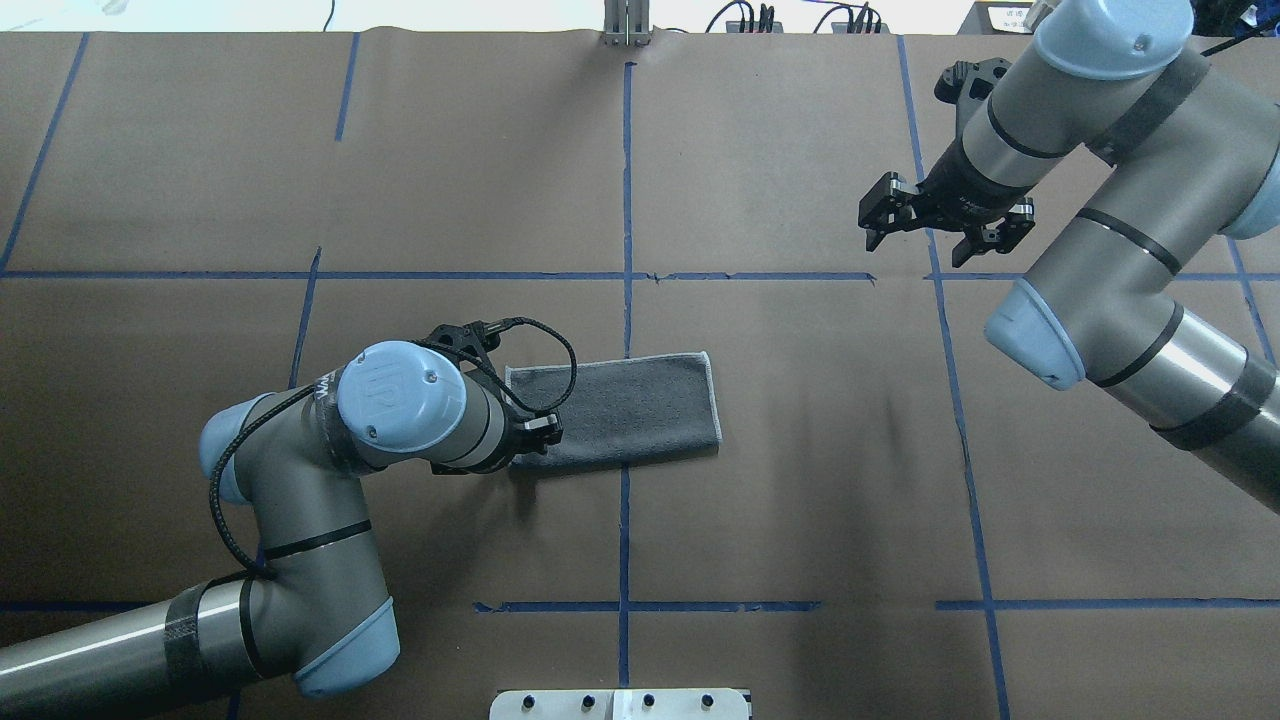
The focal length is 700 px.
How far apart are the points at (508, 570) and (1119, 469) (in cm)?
71.2
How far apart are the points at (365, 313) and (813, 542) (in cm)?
60.6
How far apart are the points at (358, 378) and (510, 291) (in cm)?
42.4
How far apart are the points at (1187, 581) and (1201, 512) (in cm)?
8.3
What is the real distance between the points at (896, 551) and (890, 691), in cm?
14.4
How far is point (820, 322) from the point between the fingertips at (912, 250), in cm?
17.2
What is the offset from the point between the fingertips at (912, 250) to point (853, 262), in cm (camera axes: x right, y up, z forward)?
-1.0, 1.1, 17.2
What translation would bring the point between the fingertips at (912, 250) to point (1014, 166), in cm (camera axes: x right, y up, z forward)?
0.2, 3.3, -19.8
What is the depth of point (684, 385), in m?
0.840
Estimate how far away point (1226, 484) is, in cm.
81.2
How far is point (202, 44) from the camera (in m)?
1.025
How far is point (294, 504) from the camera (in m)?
0.494
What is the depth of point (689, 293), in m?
0.890
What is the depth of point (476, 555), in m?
0.773
